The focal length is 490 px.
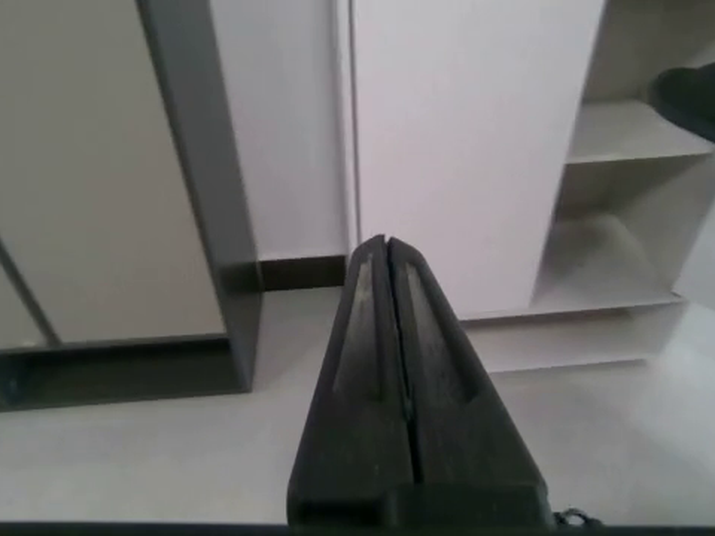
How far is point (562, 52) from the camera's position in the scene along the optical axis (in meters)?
0.47

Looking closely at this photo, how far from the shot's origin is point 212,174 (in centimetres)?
59.5

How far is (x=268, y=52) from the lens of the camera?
688mm

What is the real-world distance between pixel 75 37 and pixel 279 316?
1.775ft

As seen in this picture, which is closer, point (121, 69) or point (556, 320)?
point (121, 69)

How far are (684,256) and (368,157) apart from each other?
0.45 m

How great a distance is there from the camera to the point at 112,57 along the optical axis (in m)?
0.43

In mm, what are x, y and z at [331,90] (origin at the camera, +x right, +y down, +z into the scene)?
(-39, -265, 728)

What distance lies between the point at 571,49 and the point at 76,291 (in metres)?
0.60

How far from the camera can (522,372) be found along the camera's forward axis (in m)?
0.75

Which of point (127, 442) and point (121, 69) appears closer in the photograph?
point (121, 69)

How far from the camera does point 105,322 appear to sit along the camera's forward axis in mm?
610

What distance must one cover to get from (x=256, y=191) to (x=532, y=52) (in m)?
0.48

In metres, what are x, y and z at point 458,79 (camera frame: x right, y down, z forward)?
(0.098, -0.183, 0.476)

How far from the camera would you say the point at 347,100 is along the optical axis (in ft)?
1.58

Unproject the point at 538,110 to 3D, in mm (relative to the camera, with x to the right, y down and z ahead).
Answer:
(185, -160, 502)

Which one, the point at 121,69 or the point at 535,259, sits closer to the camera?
the point at 121,69

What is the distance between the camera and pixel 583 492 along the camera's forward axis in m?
0.59

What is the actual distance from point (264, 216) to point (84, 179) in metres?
0.36

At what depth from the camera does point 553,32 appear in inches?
18.12

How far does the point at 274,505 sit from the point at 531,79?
559 millimetres
